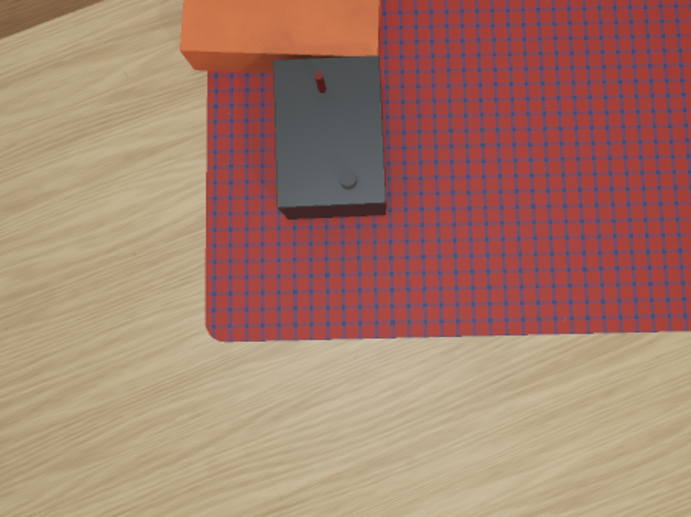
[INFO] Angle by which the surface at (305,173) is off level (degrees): 0
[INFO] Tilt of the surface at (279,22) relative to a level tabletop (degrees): 0
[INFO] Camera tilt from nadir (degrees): 6
